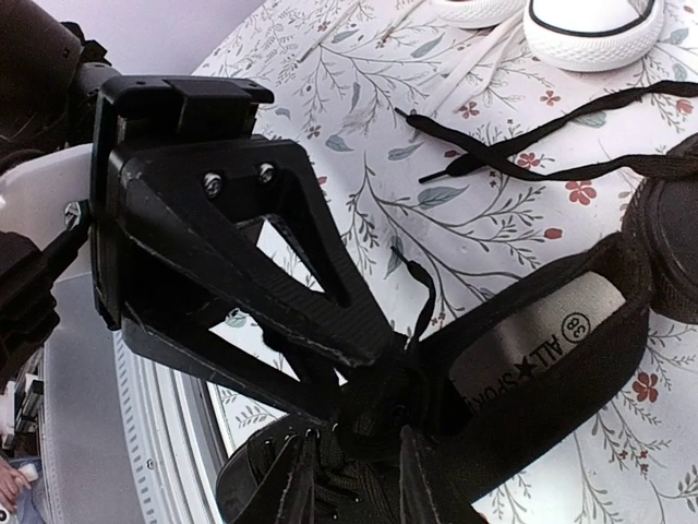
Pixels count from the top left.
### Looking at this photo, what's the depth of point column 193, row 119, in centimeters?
10.6

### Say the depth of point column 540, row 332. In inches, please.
5.7

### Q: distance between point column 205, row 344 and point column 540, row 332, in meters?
0.133

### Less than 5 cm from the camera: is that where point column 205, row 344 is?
no

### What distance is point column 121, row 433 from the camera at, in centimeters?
32.2

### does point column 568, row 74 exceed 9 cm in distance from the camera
yes

